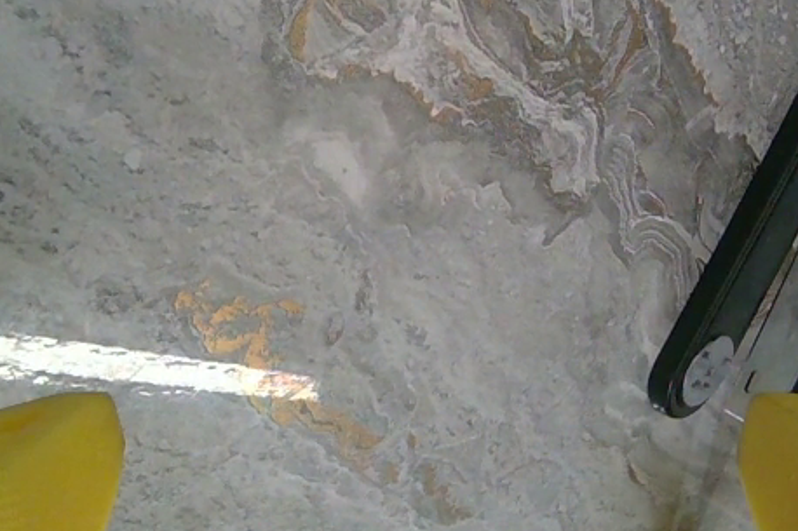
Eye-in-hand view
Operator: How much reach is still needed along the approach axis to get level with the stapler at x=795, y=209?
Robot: The stapler at x=795, y=209: 0.134m.
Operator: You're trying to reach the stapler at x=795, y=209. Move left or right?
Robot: right
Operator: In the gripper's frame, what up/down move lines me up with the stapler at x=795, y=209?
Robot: You'd move 0.038m down.
